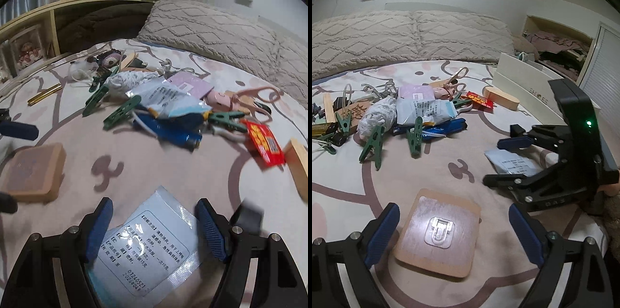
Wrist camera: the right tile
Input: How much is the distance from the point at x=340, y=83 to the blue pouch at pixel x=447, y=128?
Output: ~36.0 cm.
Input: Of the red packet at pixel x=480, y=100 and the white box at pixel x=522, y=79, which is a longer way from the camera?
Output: The white box.
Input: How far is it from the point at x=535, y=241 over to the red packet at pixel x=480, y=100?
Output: ~27.9 cm.
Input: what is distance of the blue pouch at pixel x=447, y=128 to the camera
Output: ~22.1 cm.
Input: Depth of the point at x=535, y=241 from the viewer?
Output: ~6.8 cm.
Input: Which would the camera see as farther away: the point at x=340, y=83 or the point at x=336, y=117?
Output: The point at x=340, y=83.
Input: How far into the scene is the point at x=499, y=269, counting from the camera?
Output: ~10.1 cm.
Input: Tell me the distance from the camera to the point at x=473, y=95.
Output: ~30.1 cm.
